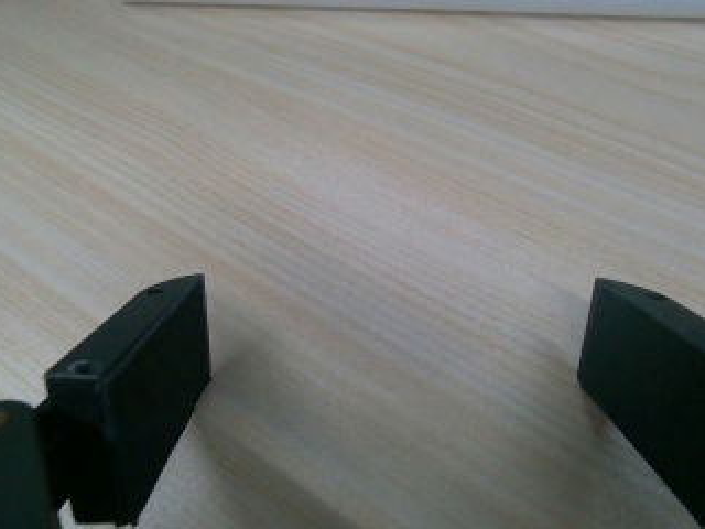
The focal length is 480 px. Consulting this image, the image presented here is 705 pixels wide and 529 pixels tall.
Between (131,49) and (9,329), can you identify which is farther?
(131,49)

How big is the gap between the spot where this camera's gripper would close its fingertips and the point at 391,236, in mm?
15

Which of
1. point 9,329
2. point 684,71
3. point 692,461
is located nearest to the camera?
point 692,461

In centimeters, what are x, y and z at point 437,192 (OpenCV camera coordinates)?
(2.2, -1.9, 12.7)

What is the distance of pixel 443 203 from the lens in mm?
125

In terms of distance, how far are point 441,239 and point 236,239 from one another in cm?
5.1

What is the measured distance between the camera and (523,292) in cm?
11.3

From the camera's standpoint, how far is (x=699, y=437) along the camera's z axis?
64 mm

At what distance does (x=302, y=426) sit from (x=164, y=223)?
2.46 inches

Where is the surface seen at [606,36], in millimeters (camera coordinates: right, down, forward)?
(84, -76, 159)

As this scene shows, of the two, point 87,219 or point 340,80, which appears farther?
point 340,80

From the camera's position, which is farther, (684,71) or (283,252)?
(684,71)

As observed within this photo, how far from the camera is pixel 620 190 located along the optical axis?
0.128m

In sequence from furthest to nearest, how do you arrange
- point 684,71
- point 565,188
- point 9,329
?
point 684,71, point 565,188, point 9,329

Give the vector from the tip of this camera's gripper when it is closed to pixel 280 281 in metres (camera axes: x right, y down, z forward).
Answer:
(-0.025, -0.003, 0.001)

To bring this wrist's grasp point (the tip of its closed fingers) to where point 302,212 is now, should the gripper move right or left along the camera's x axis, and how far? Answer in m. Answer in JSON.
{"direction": "left", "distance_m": 0.020}

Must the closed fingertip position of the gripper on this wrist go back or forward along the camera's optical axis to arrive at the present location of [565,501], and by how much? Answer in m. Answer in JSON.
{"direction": "back", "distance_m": 0.022}

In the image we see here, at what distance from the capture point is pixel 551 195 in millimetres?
127

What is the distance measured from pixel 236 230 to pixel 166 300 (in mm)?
48

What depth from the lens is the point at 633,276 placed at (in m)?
0.115

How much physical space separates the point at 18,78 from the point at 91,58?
0.023m

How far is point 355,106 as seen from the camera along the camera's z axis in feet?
0.467

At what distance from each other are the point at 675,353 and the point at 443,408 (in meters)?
0.045

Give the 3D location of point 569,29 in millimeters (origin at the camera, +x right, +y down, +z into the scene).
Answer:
(73, -79, 160)

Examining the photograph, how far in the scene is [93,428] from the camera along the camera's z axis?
5.7cm

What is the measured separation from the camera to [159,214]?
123 mm

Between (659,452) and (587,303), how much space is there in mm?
46
